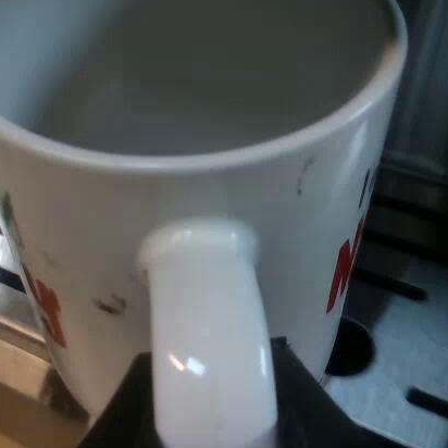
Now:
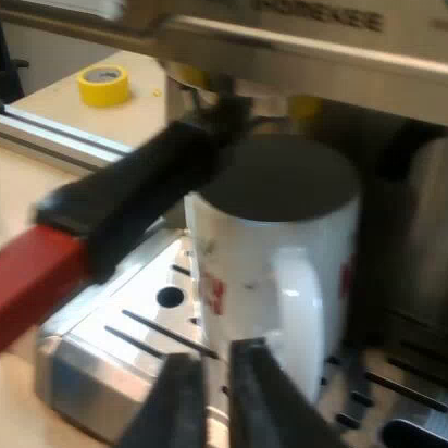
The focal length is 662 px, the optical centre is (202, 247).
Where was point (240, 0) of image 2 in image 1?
out of view
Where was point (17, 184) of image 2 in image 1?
out of view
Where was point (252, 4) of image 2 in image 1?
out of view
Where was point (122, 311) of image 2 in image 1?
out of view
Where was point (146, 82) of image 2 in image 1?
out of view
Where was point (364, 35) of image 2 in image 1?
out of view
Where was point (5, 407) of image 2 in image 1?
out of view
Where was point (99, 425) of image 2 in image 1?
out of view
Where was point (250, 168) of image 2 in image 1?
out of view
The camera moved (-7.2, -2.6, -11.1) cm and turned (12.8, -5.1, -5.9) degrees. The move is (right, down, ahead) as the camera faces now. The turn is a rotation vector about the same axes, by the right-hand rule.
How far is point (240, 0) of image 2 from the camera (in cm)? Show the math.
In image 1: out of view, so can't triangulate
Estimated depth ≈ 19.8 cm
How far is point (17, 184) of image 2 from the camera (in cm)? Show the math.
In image 1: out of view, so can't triangulate
Estimated depth ≈ 60.8 cm
